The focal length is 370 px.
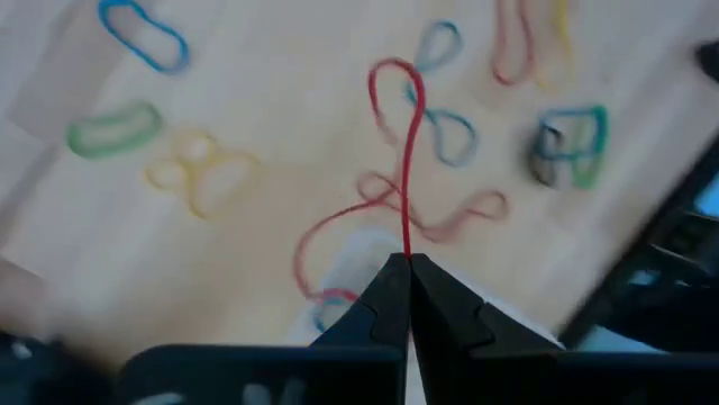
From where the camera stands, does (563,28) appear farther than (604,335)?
No

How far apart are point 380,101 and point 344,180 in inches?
2.95

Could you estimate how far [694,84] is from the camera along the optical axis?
0.337m

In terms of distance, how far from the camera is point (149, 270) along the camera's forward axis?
319 millimetres

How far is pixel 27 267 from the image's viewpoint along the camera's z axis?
1.013 ft

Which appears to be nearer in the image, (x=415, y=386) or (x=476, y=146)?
(x=476, y=146)

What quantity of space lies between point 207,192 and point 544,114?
0.308 meters

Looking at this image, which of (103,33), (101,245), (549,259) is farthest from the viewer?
(549,259)

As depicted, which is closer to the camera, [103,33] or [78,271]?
[103,33]

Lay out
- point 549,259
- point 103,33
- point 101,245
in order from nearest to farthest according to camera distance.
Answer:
point 103,33
point 101,245
point 549,259

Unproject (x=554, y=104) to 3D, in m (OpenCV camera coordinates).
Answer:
(0.174, -0.093, 0.328)

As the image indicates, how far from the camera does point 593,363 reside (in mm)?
34

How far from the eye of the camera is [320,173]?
320 millimetres

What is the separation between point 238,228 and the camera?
32.1 centimetres

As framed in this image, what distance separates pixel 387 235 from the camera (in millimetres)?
333

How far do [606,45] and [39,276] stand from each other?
0.539m

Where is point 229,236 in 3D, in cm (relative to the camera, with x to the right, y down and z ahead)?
(-11.8, 2.7, 32.1)

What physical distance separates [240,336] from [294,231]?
11.2cm

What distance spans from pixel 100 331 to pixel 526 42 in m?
0.458

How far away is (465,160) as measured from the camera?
0.329 metres

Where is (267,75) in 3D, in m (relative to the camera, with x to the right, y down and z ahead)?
(-0.080, -0.110, 0.304)

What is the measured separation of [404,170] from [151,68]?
0.748ft

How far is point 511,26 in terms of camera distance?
315mm
